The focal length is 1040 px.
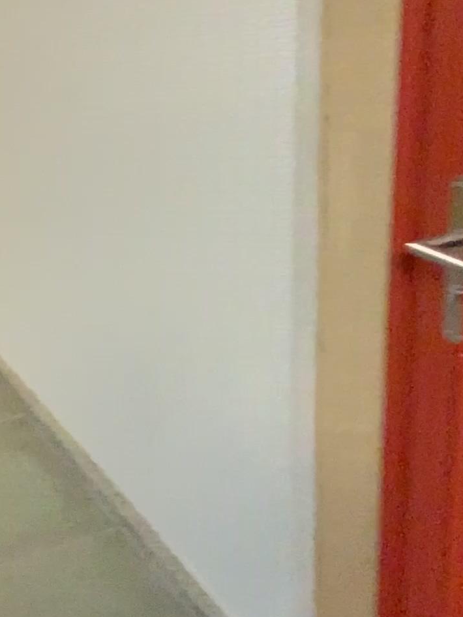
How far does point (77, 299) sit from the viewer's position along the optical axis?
101 inches

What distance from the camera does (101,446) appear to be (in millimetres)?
2599

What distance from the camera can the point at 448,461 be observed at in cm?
147

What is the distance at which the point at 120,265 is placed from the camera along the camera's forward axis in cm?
228

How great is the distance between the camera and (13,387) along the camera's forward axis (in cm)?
317

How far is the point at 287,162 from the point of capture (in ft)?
5.15

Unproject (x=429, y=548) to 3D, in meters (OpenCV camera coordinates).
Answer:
(0.29, 0.35, 1.54)

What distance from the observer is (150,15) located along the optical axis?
6.28ft

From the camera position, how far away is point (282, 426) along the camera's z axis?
1.76m

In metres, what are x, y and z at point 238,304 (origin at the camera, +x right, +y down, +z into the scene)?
(0.01, -0.01, 1.83)

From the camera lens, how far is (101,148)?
2.25m

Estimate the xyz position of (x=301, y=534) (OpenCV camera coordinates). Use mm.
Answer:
(115, 367, 1707)
